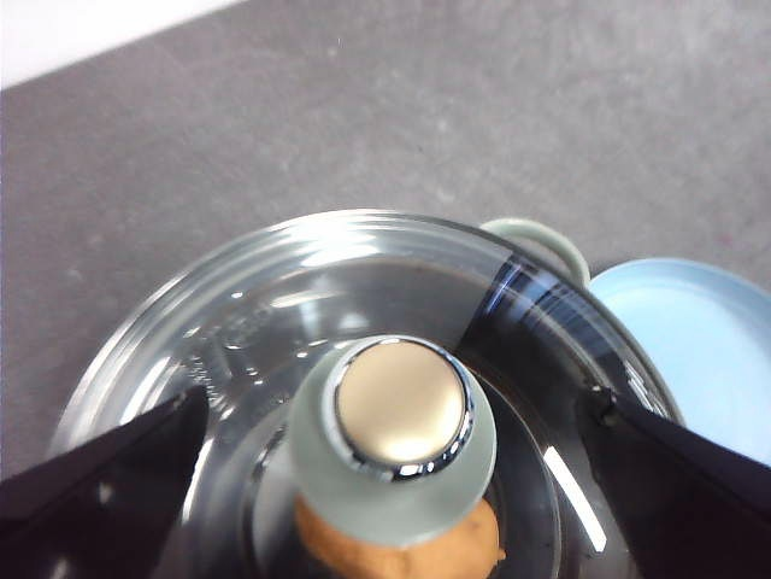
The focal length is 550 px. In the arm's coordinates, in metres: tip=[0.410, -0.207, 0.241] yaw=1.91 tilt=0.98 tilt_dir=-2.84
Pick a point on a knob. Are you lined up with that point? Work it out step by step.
Knob: pixel (396, 436)
Going straight down, the gripper lands at: (389, 449)
Error right in the picture ≈ 0.002 m
Error up in the picture ≈ 0.003 m
Picture right, in the arm's axes = (cos(yaw), sin(yaw)) = (cos(1.91), sin(1.91)) = (-0.333, 0.943)
Picture up, in the arm's axes = (-sin(yaw), cos(yaw)) = (-0.943, -0.333)
Move = error right · picture right + error up · picture up = 0.002 · (-0.333, 0.943) + 0.003 · (-0.943, -0.333) = (-0.003, 0.001) m
New position = tip + move = (0.410, -0.207) + (-0.003, 0.001) = (0.407, -0.206) m
Length of the move = √((-0.003)² + 0.001²) = 0.003 m
Lined up (within 0.02 m)? 0.003 < 0.02, so yes
